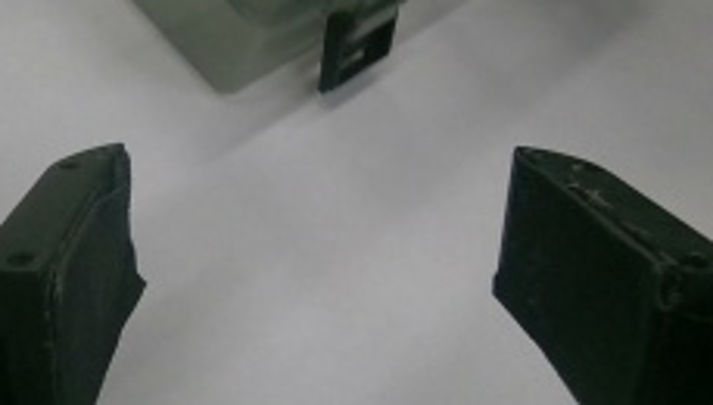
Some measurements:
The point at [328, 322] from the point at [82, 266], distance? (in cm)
9.1
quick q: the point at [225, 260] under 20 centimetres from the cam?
yes
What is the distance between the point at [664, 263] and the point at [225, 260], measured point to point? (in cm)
10.5
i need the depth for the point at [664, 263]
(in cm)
6.9
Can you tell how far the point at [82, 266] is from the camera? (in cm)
7.4
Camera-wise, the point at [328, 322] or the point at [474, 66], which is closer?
point at [328, 322]
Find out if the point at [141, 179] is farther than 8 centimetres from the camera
yes
